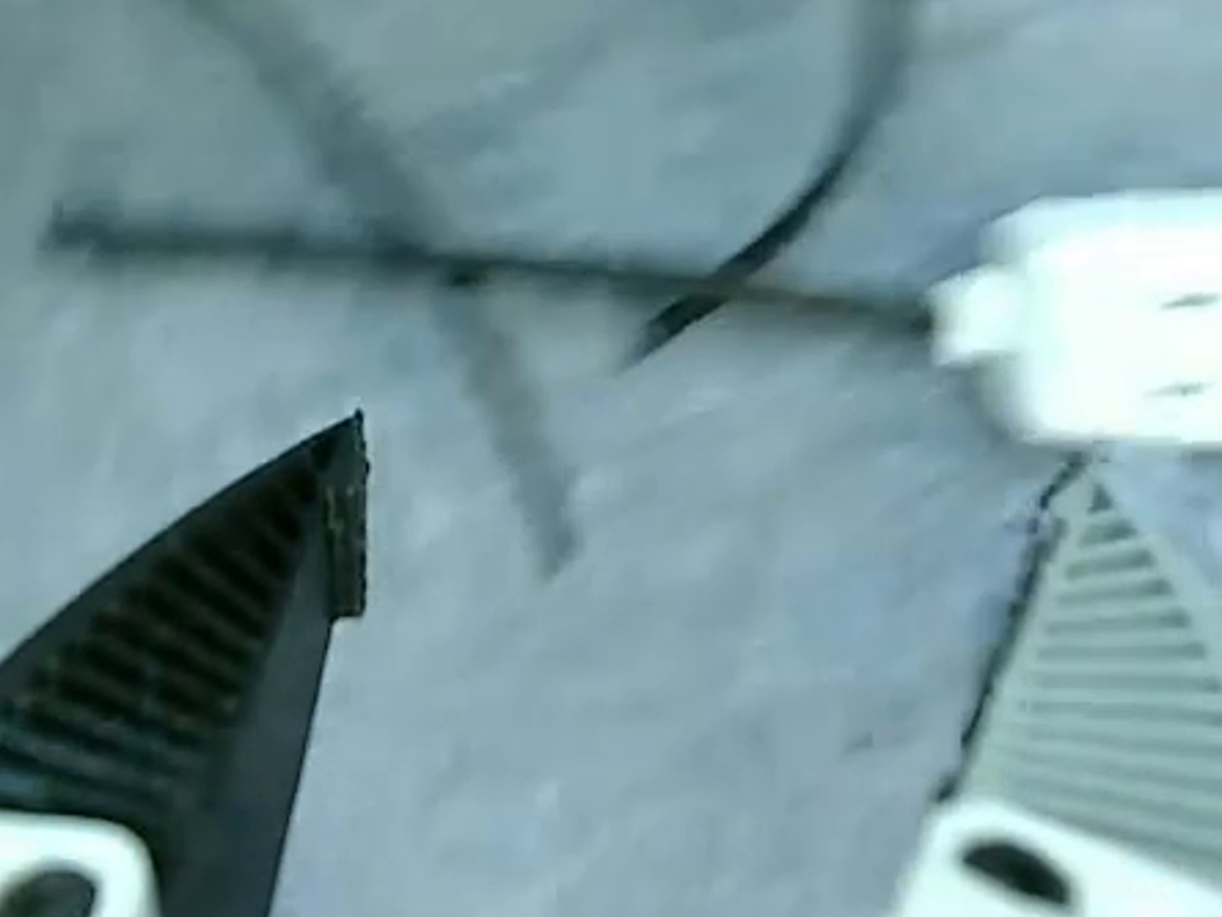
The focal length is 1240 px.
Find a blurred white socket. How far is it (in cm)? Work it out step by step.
Position in the image: (1151, 320)
Edge pixels: (1117, 194), (1117, 441)
Span in the image = 441 − 194 = 247 px
True span ≈ 3.2 cm
Distance = focal length × true span ÷ span in the image = 1240 × 3.2 ÷ 247 = 16.1 cm
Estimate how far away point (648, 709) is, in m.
0.20
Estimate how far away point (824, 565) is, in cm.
18.6
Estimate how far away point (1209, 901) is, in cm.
7.2
